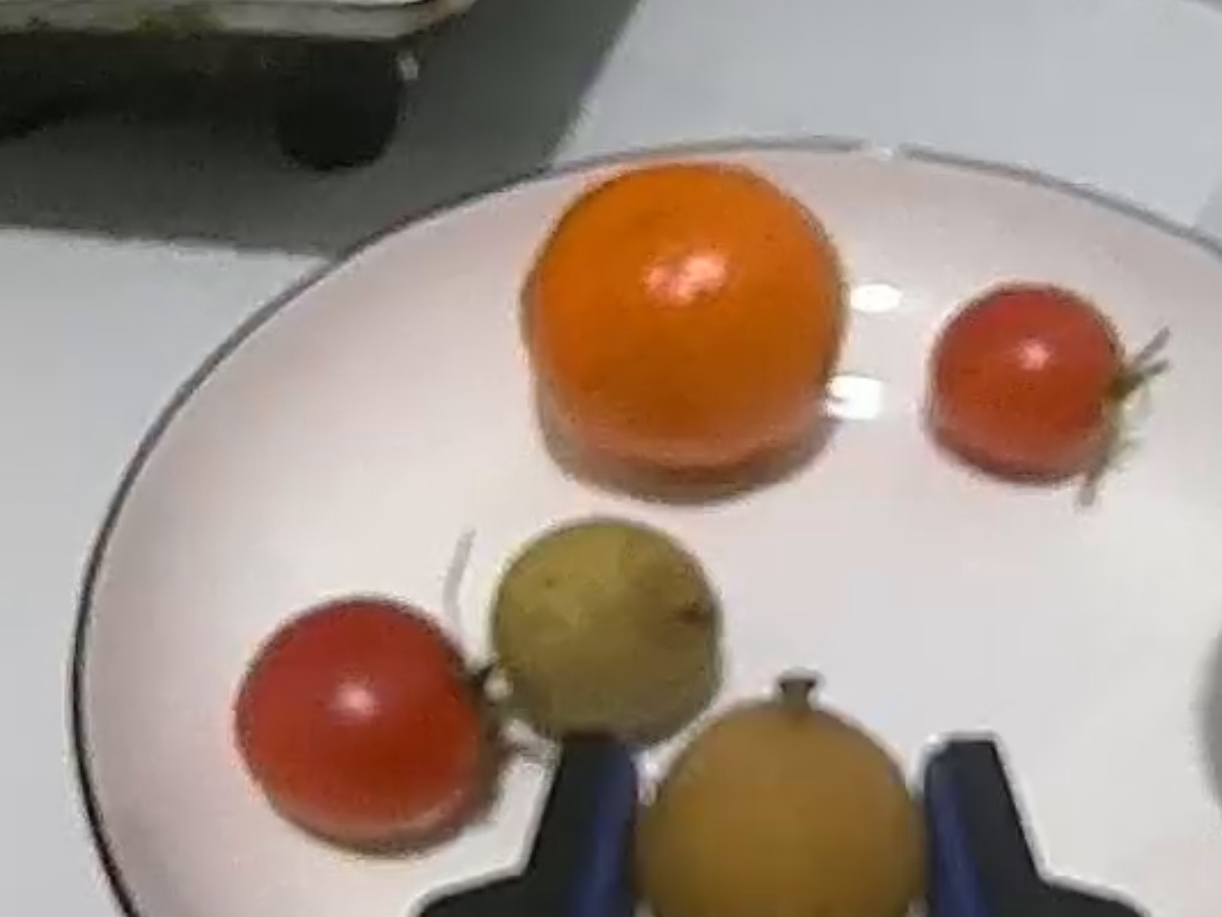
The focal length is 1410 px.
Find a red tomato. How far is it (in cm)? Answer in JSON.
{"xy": [363, 734], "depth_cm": 14.3}
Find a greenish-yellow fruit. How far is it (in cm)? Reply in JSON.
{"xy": [606, 631], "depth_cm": 15.5}
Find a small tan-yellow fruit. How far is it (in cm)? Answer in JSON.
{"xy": [782, 849], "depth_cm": 10.9}
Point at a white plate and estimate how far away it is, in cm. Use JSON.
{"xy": [1204, 766], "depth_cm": 17.0}
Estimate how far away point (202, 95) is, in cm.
28.4
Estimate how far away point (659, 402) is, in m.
0.18
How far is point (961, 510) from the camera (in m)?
0.20
